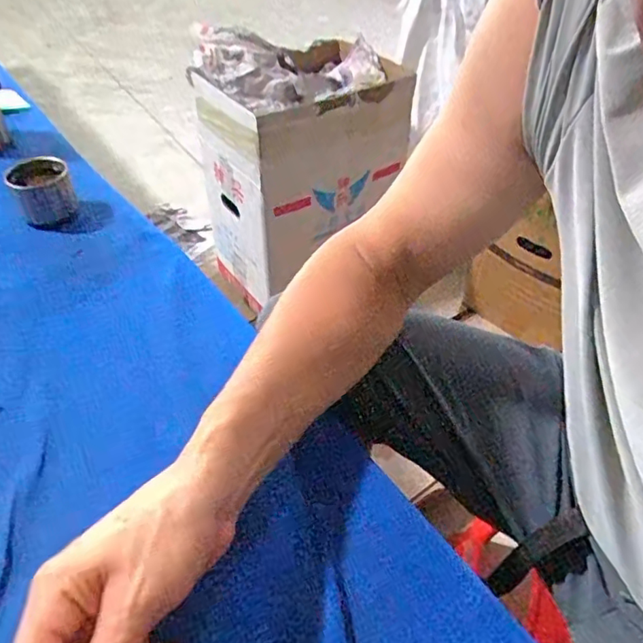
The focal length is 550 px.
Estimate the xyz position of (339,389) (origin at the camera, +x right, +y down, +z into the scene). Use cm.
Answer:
(1.3, 5.0, 40.5)

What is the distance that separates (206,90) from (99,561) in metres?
1.006

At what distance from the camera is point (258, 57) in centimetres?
117.6

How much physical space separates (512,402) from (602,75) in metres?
0.343

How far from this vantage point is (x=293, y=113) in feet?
3.182

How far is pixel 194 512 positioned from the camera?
284mm

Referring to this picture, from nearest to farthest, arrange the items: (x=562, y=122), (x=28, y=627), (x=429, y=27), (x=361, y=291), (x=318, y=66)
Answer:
(x=28, y=627), (x=562, y=122), (x=361, y=291), (x=318, y=66), (x=429, y=27)

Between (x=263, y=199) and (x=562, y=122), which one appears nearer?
(x=562, y=122)

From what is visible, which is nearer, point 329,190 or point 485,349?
point 485,349

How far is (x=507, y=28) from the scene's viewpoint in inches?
12.54

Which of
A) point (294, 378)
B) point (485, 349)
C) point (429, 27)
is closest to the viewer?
point (294, 378)

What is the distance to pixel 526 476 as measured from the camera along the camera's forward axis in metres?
0.500

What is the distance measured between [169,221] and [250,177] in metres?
0.864

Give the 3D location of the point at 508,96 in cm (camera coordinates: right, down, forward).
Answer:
(11.7, -14.2, 34.5)

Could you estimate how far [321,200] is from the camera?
115.5 cm

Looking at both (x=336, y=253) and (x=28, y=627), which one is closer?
(x=28, y=627)

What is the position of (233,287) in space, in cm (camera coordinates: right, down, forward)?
(-22.5, -8.8, 140.2)

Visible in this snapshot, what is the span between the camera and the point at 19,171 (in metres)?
0.582

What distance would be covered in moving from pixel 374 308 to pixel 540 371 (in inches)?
8.29

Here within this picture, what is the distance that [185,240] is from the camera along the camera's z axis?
1799 millimetres

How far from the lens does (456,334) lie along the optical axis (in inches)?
21.01

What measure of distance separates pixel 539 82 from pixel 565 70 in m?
0.015

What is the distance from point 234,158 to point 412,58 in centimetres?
60.6
